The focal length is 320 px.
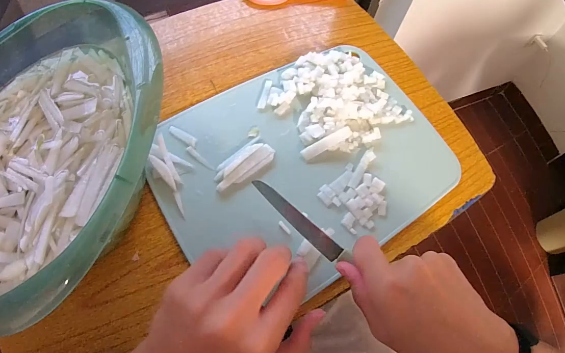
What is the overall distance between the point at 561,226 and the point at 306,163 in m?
1.41

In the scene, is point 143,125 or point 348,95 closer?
point 143,125

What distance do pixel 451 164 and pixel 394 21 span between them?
43.7 centimetres

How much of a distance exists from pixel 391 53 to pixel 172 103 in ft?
0.92

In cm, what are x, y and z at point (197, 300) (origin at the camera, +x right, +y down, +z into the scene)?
(-5.1, 7.2, 17.0)

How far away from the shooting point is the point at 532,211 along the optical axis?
1227 mm

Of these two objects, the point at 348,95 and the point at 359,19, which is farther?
the point at 359,19

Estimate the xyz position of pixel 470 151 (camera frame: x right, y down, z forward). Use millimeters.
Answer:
(223, -33, 327)

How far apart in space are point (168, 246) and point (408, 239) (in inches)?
8.70

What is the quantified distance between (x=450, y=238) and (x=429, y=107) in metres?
0.87

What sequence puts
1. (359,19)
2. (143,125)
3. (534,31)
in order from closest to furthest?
(143,125)
(359,19)
(534,31)

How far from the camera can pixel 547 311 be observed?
3.256ft

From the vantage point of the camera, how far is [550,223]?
3.392 ft

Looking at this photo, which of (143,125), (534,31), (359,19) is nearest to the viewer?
(143,125)

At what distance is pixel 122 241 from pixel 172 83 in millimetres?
177

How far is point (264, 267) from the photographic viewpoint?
187 mm

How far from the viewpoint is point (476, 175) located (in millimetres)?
314

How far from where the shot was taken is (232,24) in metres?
0.37

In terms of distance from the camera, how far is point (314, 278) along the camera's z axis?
0.832ft

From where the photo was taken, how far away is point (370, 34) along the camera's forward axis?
38.8cm

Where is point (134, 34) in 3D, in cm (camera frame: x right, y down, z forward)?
(-11.6, -11.1, 20.7)

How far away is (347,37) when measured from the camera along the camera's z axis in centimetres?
38.1
